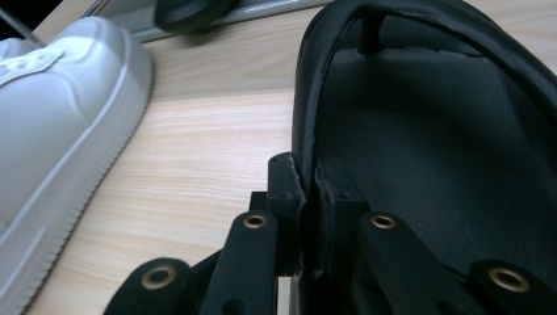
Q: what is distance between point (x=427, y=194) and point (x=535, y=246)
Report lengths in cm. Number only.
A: 3.3
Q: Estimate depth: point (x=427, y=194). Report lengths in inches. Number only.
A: 4.1
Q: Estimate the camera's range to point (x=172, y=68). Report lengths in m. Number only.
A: 0.274
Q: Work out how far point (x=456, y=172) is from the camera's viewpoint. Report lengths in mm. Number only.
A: 104
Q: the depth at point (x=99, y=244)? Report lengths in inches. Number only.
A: 7.4
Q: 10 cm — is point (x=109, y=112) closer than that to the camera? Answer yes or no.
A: No.
